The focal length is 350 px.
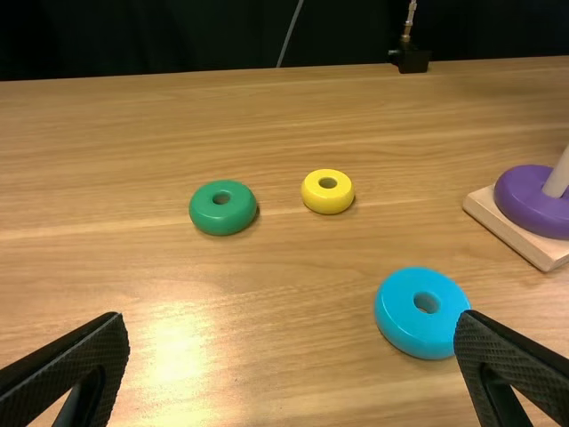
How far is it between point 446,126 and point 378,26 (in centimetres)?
27.4

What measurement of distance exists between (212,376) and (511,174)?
280mm

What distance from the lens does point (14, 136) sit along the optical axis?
1.364ft

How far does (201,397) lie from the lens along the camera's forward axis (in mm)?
197

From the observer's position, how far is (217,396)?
0.198 m

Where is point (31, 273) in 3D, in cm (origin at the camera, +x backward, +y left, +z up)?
(-26.3, 19.6, -4.7)

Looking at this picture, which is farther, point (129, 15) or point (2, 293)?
point (129, 15)

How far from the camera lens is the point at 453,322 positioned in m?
0.211

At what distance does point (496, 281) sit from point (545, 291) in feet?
0.109

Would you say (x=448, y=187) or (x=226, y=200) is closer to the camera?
(x=226, y=200)

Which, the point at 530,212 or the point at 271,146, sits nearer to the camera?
the point at 530,212

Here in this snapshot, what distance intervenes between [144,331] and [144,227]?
102mm

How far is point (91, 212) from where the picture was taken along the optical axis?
1.033 feet

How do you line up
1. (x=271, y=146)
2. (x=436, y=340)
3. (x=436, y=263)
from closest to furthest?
(x=436, y=340) → (x=436, y=263) → (x=271, y=146)

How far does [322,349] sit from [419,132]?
1.005 feet

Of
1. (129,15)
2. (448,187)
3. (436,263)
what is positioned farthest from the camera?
(129,15)

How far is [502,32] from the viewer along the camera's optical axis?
25.44 inches

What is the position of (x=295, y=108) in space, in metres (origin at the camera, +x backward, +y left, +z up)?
(-0.467, -0.011, 0.138)

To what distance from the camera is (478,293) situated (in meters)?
0.249

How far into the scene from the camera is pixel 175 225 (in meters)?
0.302

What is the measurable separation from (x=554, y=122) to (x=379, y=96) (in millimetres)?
223

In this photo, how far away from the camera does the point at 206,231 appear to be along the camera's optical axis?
288mm

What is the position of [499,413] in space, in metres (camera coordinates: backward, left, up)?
(-0.066, -0.041, -0.039)
